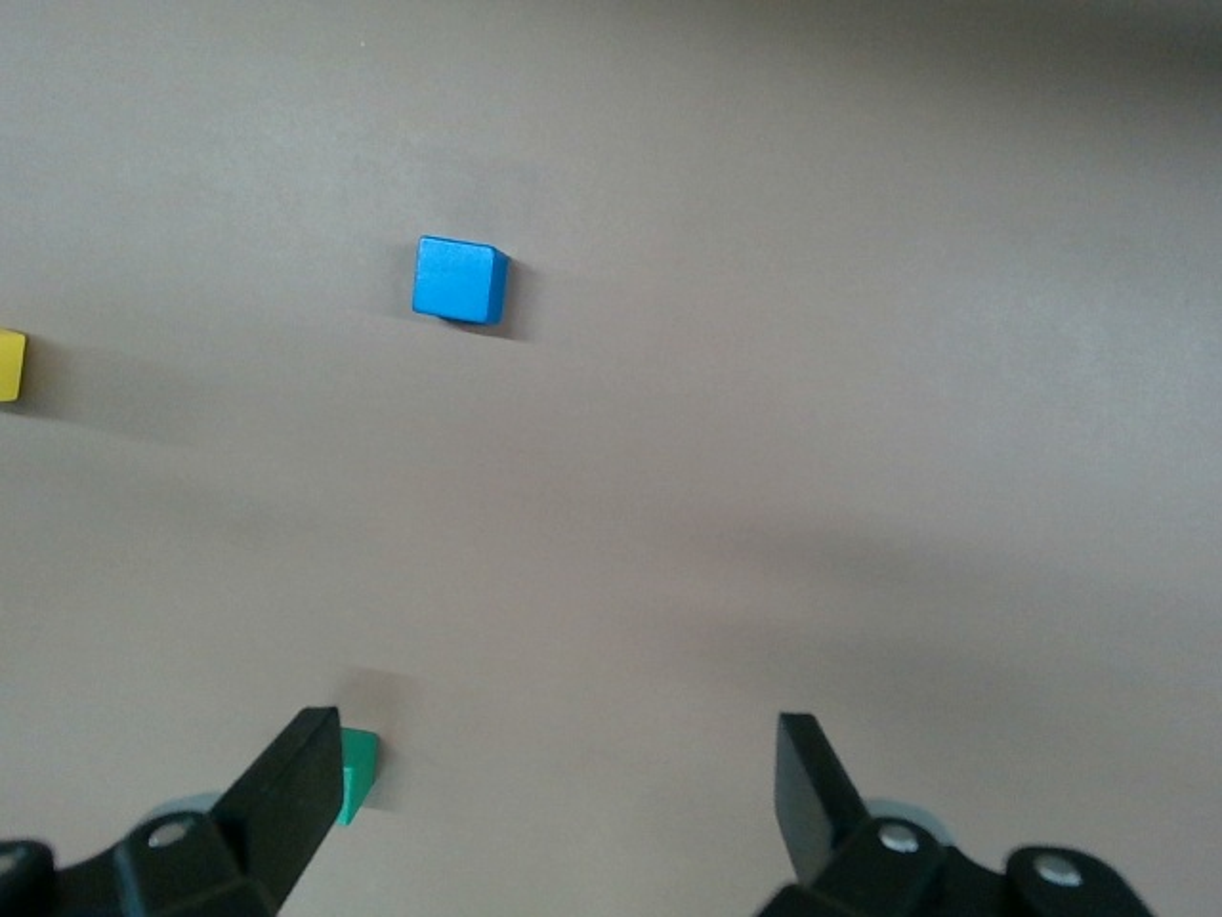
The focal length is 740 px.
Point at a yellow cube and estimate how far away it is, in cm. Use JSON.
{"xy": [10, 365], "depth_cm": 52.9}
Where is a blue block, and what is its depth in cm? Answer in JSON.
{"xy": [457, 279], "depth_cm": 47.6}
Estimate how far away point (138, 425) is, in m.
0.55
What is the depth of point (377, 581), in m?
0.56
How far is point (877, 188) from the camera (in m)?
0.50
